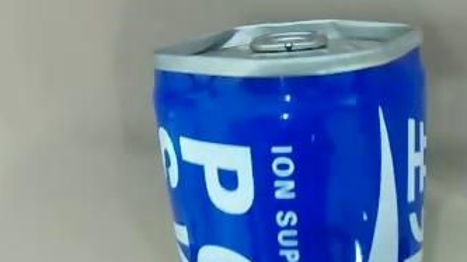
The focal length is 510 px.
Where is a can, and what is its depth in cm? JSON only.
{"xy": [293, 122], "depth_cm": 7.4}
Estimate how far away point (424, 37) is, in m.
0.141
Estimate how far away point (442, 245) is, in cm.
15.6
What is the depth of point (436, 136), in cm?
14.8
